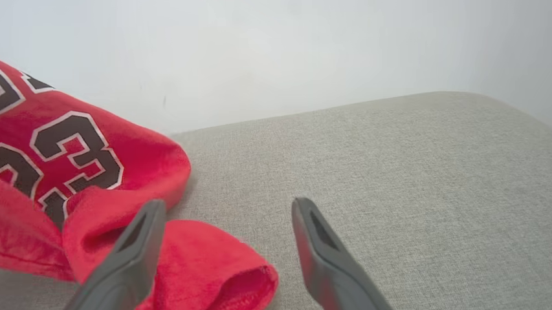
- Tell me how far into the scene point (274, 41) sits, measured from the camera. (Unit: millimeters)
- From the viewpoint of this photo, point (274, 41) is 561mm away.
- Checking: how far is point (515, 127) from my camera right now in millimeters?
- Seen from the camera, point (515, 127) lies at a depth of 360mm.
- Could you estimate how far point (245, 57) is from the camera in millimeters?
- The camera sees point (245, 57) at a depth of 567mm.
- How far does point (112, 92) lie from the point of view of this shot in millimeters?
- The distance from the camera to point (112, 92) comes out to 562mm.
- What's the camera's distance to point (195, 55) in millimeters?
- The camera is separated from point (195, 55) by 556mm.
